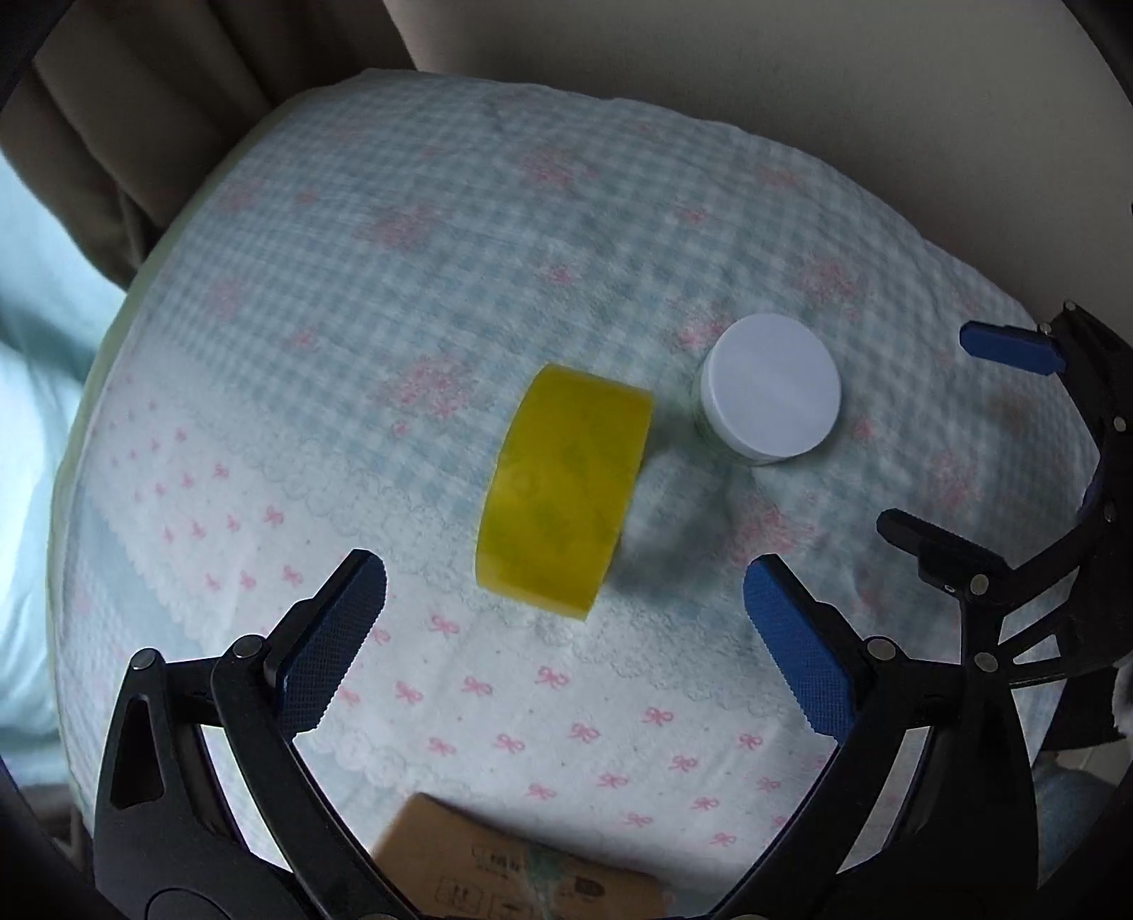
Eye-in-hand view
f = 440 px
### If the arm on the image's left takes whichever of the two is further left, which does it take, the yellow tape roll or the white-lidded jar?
the yellow tape roll

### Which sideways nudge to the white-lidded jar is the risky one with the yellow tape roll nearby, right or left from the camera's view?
left

